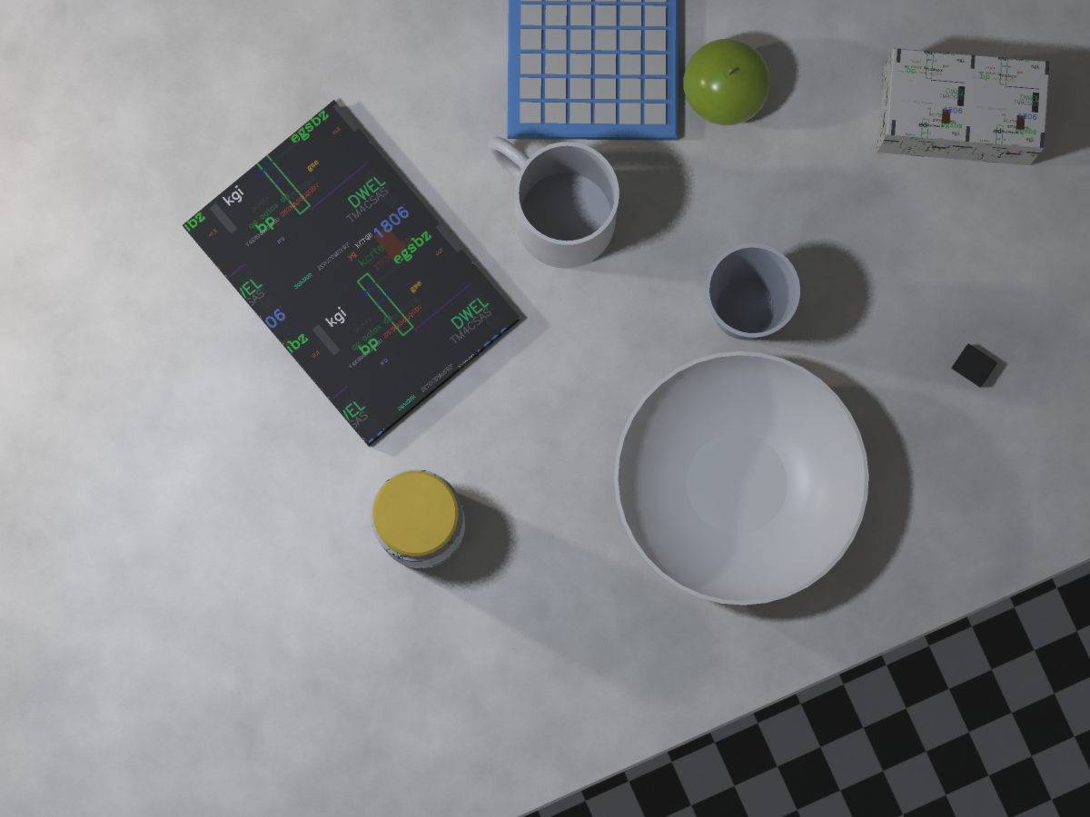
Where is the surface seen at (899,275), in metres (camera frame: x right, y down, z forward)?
(0.271, -0.102, 2.407)

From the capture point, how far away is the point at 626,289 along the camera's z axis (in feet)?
7.891

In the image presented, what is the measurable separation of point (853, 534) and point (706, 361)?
16.8 centimetres

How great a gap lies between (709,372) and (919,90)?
26.2 centimetres

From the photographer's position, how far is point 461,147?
7.930 ft

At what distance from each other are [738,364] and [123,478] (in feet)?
1.551

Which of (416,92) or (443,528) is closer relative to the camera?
(443,528)

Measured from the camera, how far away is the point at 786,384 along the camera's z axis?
7.767ft

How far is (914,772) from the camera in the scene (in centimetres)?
330.1

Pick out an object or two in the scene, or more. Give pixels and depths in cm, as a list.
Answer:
- cup [752, 290]: 240.1 cm
- block [974, 365]: 238.6 cm

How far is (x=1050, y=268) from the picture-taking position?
7.900 ft

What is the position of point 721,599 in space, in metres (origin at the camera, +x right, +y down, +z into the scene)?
(0.130, 0.141, 2.324)

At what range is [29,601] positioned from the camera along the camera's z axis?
2.378m

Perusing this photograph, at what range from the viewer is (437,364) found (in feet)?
7.813

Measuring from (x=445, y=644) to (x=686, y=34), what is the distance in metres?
0.503

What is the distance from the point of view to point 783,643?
237.6 centimetres
